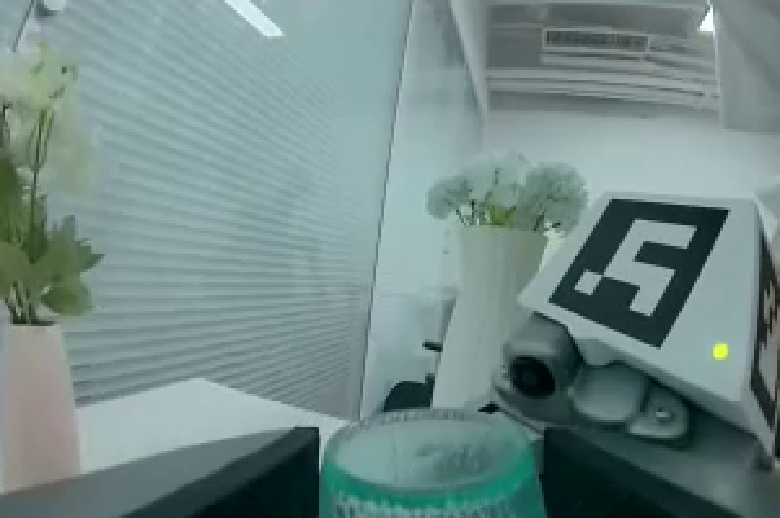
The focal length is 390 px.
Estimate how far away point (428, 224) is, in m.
1.948
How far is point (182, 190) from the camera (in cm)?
53.8
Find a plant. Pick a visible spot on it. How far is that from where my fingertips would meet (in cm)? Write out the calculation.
Where the fingertips would meet: at (461, 429), depth ≈ 11.0 cm
Plant: at (498, 190), depth ≈ 29.9 cm
Ahead = object depth - fingertip depth = 29.9 - 11.0 = 18.9 cm
Right of the fingertips ≈ 4.2 cm
Down from the fingertips ≈ -10.0 cm
Straight-line distance = √(ahead² + right² + down²) = √(18.9² + 4.2² + (-10.0)²) = 21.8 cm
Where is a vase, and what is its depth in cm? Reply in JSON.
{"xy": [498, 257], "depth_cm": 30.0}
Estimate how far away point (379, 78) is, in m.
1.193
